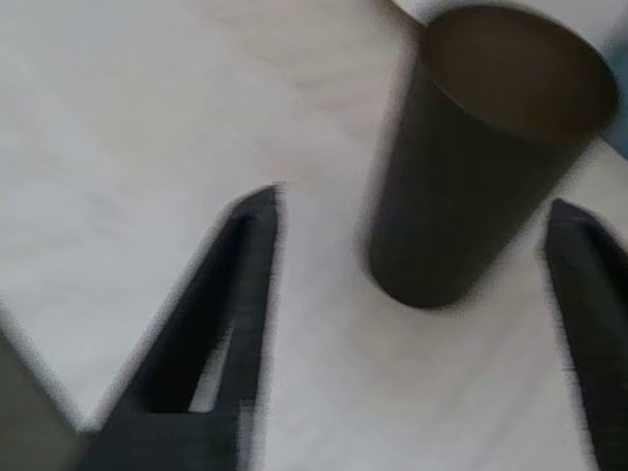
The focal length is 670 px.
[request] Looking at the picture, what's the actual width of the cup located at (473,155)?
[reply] 63 millimetres.
